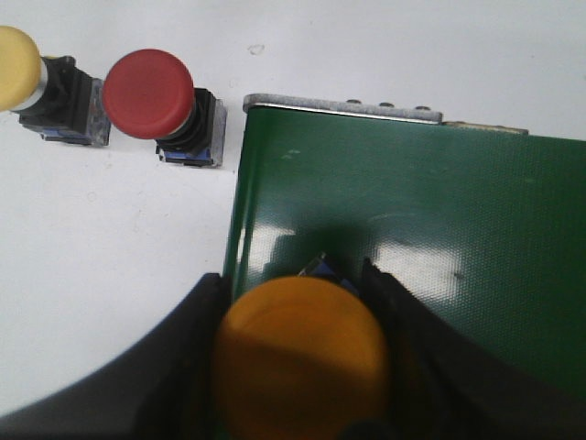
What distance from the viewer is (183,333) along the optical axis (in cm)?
8.8

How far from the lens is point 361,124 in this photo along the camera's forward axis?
0.587 ft

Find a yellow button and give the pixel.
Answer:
[298,353]

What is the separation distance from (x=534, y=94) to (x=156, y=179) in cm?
21.4

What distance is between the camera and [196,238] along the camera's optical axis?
0.825 feet

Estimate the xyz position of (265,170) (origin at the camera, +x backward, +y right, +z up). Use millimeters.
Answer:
(-181, -12, 12)

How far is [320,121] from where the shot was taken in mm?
181

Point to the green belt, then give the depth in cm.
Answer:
[413, 201], 17.5 cm

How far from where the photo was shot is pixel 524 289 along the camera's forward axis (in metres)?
0.17

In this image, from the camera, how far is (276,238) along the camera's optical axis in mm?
178

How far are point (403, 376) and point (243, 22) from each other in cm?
22.8

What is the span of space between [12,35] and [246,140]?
11.0cm

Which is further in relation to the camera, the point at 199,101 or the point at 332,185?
the point at 199,101

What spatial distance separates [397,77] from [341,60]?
34 mm

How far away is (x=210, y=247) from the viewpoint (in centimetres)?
25.0

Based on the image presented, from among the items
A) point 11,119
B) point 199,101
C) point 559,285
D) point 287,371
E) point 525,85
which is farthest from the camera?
point 11,119

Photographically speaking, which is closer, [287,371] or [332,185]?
[287,371]

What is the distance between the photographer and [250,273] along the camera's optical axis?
0.581 ft

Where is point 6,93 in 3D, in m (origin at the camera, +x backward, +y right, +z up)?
(-0.190, -0.121, 0.044)
